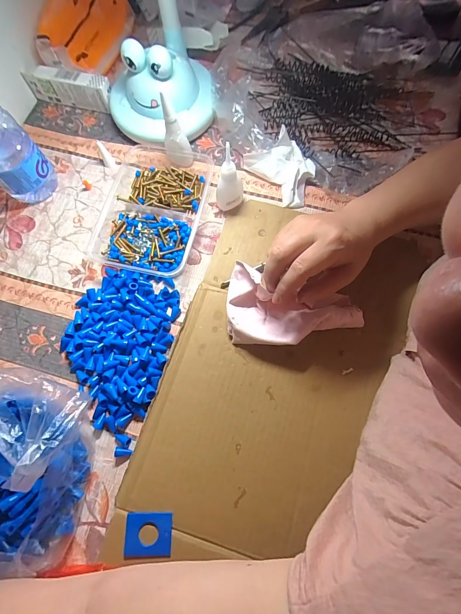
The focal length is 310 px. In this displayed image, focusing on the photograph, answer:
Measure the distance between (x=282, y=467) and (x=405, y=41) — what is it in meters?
0.549

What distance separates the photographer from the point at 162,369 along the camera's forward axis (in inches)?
12.86

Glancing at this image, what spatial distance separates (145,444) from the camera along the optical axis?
0.303 meters

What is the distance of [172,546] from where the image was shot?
275mm

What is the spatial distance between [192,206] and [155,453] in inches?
11.06

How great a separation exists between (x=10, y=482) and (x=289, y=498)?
0.226 m

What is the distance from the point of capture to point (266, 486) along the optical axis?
290 millimetres

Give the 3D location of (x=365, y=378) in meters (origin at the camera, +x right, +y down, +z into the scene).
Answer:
(0.141, 0.075, 0.324)

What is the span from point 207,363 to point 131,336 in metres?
0.089

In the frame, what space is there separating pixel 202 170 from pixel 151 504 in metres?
0.387

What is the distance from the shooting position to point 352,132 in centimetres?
42.1

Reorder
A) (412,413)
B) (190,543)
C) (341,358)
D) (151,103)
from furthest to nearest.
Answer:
(151,103), (341,358), (190,543), (412,413)

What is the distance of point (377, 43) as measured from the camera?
0.427m

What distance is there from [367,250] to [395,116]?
0.910 ft

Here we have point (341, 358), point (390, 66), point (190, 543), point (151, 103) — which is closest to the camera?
point (190, 543)

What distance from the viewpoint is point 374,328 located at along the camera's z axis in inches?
13.62

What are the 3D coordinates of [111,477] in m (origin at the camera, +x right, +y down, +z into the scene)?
(-0.114, 0.165, 0.299)

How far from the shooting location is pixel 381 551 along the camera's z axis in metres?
0.147

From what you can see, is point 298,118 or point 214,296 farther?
point 298,118

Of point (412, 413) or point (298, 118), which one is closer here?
point (412, 413)

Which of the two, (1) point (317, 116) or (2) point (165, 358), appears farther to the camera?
(1) point (317, 116)

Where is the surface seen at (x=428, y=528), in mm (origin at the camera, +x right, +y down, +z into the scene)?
(91, 101, 142)

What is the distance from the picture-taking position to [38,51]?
435mm
